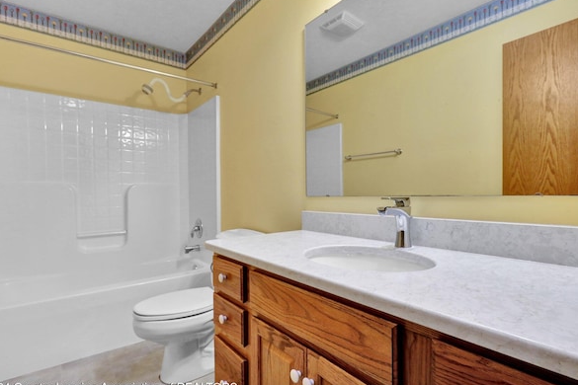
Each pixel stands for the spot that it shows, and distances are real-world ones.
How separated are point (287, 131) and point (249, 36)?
2.61 feet

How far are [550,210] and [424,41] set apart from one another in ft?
2.29

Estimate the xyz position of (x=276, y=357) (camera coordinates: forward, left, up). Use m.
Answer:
(0.80, 0.03, -0.46)

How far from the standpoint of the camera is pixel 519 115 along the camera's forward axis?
82 cm

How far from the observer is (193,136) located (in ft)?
8.92

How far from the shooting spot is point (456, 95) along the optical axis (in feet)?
3.13

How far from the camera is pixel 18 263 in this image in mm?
2131

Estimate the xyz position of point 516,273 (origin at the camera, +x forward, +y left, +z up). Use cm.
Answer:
(64, -52, -19)

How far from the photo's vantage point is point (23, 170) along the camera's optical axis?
85.5 inches

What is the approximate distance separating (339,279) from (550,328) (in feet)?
1.13

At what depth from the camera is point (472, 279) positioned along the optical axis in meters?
0.60

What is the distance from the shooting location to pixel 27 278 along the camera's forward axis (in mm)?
2144

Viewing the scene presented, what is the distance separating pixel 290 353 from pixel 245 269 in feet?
0.97

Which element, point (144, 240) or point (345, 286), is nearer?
point (345, 286)

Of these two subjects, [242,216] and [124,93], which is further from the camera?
[124,93]

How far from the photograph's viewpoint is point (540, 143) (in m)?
0.78

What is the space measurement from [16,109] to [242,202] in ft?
5.88

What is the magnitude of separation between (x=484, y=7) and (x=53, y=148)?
110 inches

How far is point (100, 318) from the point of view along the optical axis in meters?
1.83

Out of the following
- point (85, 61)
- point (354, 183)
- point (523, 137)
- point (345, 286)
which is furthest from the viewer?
point (85, 61)

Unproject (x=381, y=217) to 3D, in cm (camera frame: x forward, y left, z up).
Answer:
(111, -37, -10)

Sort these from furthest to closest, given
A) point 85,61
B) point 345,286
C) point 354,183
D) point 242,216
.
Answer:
point 85,61, point 242,216, point 354,183, point 345,286

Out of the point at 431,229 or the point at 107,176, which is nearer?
the point at 431,229
